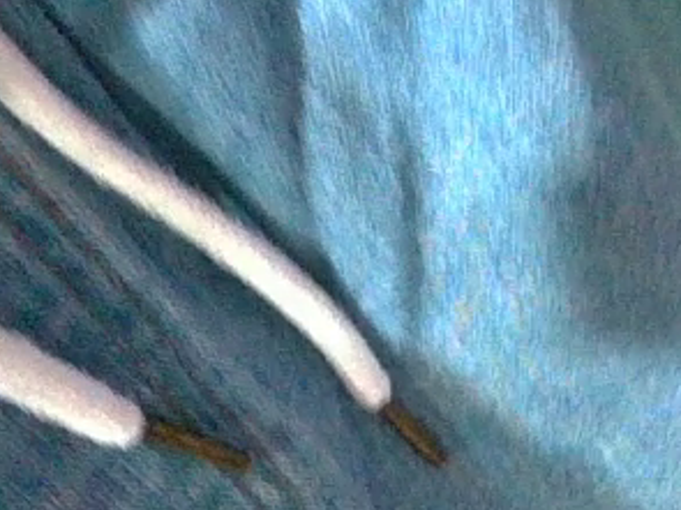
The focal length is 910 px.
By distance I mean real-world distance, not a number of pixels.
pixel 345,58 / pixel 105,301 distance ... 5 centimetres
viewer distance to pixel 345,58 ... 14 centimetres
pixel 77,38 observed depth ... 13 centimetres
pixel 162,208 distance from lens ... 14 centimetres
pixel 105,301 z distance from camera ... 14 centimetres
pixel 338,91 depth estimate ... 15 centimetres
